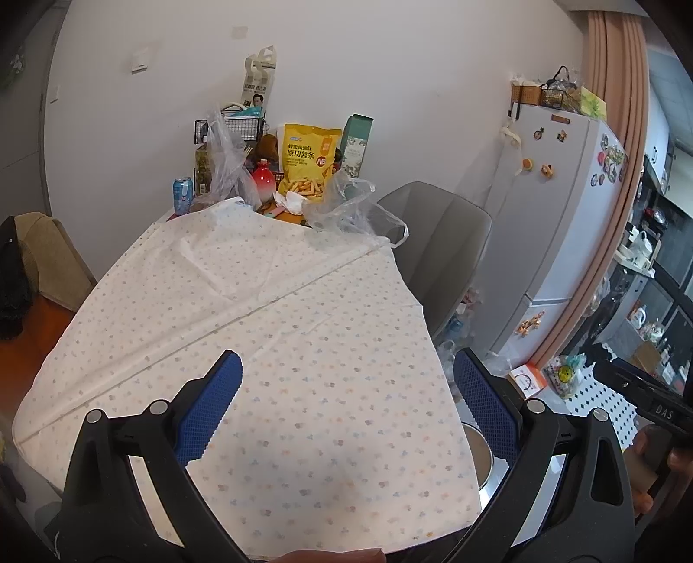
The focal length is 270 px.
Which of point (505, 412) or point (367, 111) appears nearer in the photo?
point (505, 412)

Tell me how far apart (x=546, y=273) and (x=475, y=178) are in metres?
0.604

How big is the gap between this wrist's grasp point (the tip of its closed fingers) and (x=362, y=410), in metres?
0.235

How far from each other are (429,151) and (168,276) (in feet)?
3.755

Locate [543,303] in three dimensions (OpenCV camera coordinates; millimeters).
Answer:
(928, 124, 1000)

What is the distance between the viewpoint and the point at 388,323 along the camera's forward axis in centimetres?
47.3

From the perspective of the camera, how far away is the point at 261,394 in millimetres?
310

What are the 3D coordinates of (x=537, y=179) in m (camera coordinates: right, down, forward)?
(0.835, -0.428, 0.886)

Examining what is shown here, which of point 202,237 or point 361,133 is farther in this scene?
point 361,133

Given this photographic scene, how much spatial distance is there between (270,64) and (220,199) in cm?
60.0

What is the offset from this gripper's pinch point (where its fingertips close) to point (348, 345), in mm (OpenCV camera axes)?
(4, 73, 282)

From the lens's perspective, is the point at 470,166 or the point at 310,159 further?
the point at 470,166

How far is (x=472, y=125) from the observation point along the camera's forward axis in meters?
1.029

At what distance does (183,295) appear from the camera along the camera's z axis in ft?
1.380

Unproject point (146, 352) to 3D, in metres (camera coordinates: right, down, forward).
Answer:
(-0.278, 0.104, 0.284)

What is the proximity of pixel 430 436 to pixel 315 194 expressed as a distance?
813mm

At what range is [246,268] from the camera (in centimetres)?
53.0

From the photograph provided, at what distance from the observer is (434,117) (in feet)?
3.293

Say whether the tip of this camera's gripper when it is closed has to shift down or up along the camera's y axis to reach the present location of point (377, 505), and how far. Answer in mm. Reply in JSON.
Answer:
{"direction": "down", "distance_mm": 215}

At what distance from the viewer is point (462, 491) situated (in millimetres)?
224

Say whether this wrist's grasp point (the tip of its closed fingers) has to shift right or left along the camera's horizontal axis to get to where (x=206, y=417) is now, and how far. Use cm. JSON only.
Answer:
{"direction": "left", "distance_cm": 4.8}

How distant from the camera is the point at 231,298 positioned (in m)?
0.437

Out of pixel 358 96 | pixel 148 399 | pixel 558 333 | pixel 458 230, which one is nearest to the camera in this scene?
pixel 148 399

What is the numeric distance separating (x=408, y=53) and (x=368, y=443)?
4.298ft

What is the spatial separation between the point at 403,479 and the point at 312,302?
0.334 m

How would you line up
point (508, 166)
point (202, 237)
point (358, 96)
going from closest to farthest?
point (202, 237)
point (358, 96)
point (508, 166)

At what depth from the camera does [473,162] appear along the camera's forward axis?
44.86 inches
